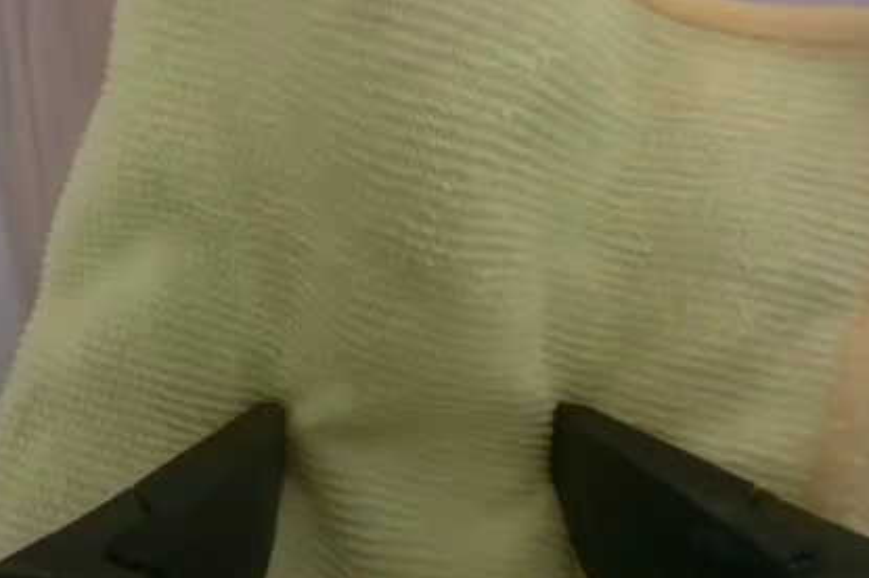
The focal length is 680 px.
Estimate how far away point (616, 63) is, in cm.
10.0
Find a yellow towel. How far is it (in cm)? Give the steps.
Pixel: (493, 181)
Endpoints: (74, 178), (867, 428)
Size in the image = √((867 − 74)² + (428 − 178)²) = 831 px
Real size ≈ 12.5 cm
Depth = focal length × real size / size in the image = 680 × 12.5 / 831 = 10.2 cm
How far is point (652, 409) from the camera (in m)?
0.104
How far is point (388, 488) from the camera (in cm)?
10.2
